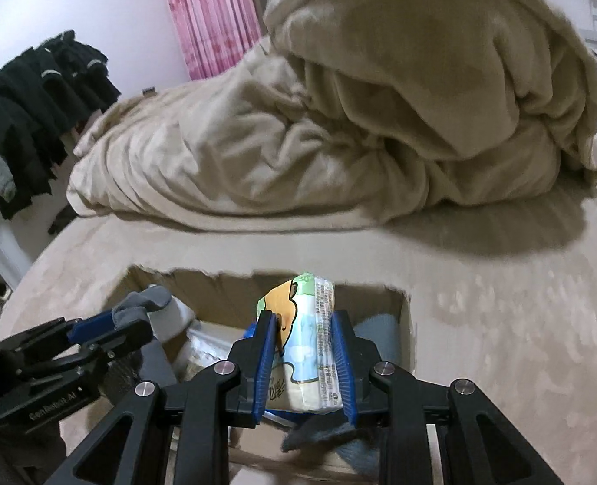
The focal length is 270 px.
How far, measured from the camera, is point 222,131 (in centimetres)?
29.7

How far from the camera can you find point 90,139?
0.58 meters

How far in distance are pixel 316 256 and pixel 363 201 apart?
0.09 meters

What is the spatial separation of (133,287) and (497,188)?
45.8 centimetres

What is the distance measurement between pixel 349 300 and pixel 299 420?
88 mm

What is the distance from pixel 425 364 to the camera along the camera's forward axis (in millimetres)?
180

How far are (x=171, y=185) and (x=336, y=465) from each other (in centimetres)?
41.0

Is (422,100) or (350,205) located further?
(350,205)

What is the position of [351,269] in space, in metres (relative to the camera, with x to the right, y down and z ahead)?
(0.055, 0.029, 0.278)

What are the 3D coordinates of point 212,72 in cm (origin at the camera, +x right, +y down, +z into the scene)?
(-91.0, -180.3, 231.7)

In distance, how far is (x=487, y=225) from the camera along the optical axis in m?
0.28

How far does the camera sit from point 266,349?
0.296ft

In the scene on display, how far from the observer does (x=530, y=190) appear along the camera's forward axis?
0.945 ft

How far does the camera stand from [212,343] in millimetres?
198

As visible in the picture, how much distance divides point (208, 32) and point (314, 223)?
9.425 ft

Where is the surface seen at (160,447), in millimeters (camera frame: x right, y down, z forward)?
(-37, 55, 49)

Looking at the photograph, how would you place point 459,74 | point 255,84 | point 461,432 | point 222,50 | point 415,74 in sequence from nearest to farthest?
point 461,432, point 459,74, point 415,74, point 255,84, point 222,50

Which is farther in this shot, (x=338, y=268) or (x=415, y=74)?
(x=338, y=268)

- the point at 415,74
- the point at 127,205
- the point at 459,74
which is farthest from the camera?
the point at 127,205

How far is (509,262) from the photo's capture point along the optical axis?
23.0cm

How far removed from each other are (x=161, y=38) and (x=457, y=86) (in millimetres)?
3037

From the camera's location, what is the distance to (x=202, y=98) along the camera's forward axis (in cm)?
35.6

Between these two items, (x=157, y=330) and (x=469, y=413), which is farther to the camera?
(x=157, y=330)
